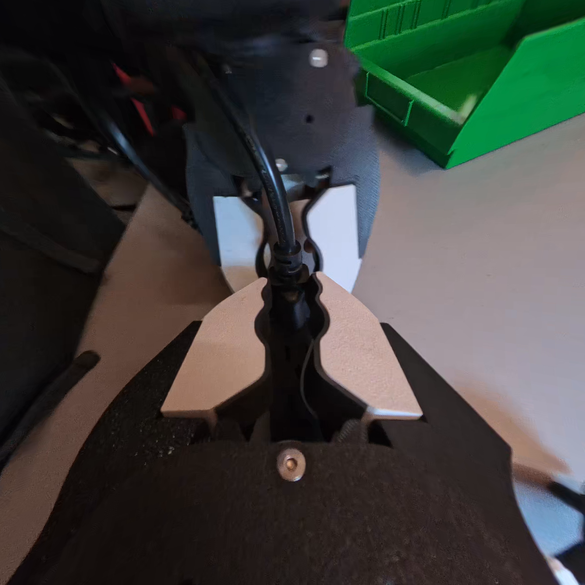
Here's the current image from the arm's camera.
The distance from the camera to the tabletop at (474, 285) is 7.6 in.
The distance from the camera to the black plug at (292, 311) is 5.6 in.
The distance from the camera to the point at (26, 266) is 6.5 in.
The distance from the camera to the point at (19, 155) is 7.2 in.
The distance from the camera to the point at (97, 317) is 8.2 in.
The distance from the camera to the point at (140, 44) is 7.9 in.
